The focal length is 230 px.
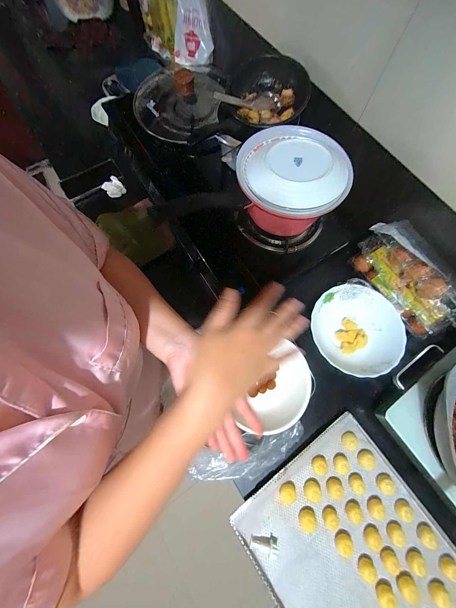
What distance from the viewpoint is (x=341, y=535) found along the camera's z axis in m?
0.418

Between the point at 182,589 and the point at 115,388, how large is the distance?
5.532 ft

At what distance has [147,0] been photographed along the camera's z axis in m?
0.778

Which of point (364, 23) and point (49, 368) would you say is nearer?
point (49, 368)

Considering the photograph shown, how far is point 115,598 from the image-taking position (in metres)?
1.267

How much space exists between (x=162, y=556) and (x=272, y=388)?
1.582 m

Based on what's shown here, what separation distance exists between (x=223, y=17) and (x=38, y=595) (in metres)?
1.162

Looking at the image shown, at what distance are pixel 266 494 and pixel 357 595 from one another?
0.220 meters

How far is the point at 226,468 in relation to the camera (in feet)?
1.364

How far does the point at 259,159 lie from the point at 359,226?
28.1 centimetres

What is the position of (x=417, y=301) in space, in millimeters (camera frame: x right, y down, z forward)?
(423, -9, 477)

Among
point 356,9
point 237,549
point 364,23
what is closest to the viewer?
point 356,9

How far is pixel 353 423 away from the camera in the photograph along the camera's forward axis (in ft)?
1.519

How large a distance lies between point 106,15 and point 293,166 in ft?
3.761

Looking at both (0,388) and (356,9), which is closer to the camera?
(0,388)

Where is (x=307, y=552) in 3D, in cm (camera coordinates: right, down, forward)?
(14.7, 44.8, 41.8)

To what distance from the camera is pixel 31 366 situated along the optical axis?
17.9 cm

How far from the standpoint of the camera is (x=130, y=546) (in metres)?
0.254

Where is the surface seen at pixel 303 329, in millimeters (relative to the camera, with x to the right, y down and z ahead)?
(106, 33, 307)

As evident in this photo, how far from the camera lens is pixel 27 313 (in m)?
0.179

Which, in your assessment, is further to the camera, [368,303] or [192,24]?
[192,24]

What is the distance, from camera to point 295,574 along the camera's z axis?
0.406 m

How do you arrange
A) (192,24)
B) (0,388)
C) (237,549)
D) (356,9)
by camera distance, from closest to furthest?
1. (0,388)
2. (356,9)
3. (192,24)
4. (237,549)
